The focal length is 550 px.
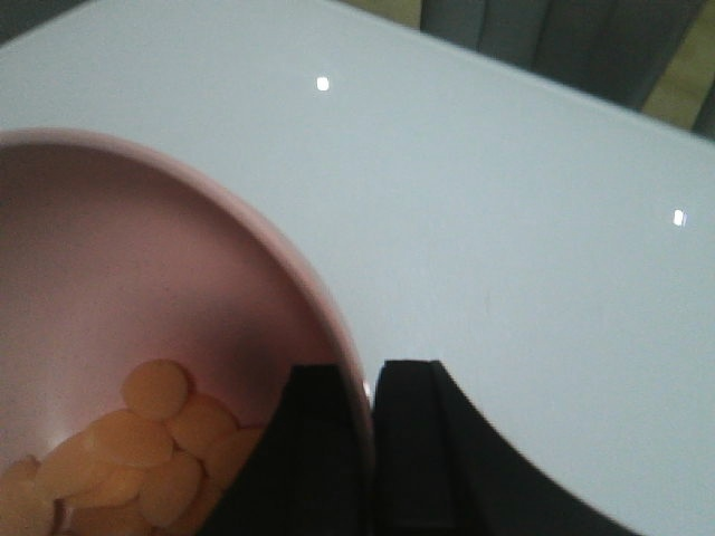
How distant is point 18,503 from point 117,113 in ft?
1.60

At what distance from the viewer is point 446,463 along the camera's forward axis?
89 mm

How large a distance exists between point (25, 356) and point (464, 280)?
335 mm

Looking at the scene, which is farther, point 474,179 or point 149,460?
point 474,179

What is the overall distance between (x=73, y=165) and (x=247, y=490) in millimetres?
82

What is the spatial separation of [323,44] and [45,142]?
0.57 m

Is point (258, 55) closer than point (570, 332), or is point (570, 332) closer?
point (570, 332)

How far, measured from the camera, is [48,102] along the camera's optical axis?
56.9 cm

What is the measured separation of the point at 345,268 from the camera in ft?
1.45

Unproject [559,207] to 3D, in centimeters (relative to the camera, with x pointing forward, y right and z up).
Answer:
(48.7, 18.1, 4.2)

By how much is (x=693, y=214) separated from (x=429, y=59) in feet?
1.03

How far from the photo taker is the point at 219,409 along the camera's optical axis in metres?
0.16

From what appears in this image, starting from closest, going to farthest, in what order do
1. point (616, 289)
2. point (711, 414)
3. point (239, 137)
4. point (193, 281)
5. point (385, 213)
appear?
point (193, 281) < point (711, 414) < point (616, 289) < point (385, 213) < point (239, 137)

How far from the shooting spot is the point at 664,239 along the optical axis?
1.525 ft

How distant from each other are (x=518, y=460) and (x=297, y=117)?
513mm

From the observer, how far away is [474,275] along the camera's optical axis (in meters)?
0.44

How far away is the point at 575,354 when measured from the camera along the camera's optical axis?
0.40m

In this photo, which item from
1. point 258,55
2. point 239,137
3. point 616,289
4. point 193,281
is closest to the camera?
point 193,281

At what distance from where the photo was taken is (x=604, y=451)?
0.35 meters

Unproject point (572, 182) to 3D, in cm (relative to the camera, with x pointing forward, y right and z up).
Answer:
(50.5, 20.0, 6.6)

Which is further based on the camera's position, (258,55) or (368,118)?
(258,55)

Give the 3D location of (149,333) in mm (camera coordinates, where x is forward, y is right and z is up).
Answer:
(160, -59, -23)

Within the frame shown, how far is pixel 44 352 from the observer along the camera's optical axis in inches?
6.07
